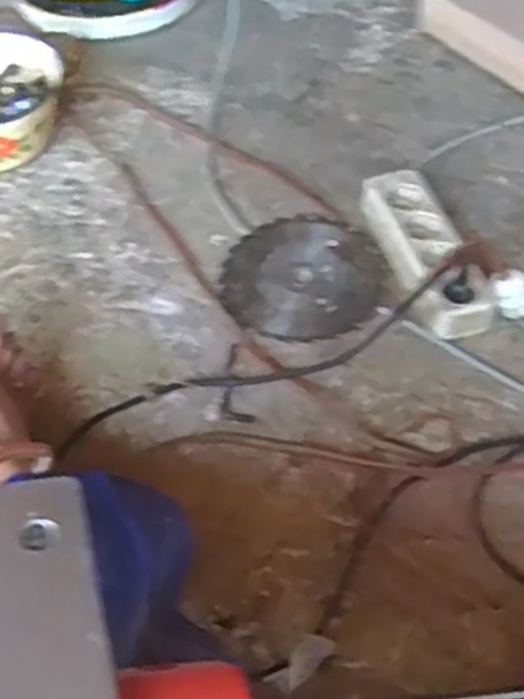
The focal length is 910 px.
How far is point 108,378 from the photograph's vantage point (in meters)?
0.85

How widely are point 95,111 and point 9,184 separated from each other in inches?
6.34

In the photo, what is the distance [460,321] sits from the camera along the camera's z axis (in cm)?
86.9

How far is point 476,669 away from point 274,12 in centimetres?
91.2

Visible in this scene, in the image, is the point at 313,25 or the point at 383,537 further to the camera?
the point at 313,25

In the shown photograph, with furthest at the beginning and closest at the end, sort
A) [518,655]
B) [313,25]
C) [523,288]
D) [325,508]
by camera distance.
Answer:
1. [313,25]
2. [523,288]
3. [325,508]
4. [518,655]

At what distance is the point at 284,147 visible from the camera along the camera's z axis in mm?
1075

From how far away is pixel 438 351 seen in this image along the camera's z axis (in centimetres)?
87.7

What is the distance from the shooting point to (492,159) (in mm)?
1063

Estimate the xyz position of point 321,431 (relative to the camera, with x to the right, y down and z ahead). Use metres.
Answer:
(0.053, 0.075, 0.828)

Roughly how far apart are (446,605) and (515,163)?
21.26 inches

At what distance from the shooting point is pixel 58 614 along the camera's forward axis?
29.6 centimetres

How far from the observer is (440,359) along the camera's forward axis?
0.87m

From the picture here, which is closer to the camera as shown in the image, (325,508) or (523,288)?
(325,508)

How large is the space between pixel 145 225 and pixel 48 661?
0.75 m

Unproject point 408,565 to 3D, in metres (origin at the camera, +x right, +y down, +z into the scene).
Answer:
(0.118, 0.177, 0.752)

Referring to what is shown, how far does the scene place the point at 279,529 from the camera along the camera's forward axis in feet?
2.50

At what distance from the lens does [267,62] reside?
1.17 meters

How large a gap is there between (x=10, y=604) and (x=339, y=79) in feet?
3.24

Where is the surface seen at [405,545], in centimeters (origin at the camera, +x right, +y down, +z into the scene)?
(11.8, 16.3, 76.5)

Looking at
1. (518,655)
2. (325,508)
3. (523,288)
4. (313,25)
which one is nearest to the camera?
(518,655)

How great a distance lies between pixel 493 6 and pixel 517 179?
0.28 m
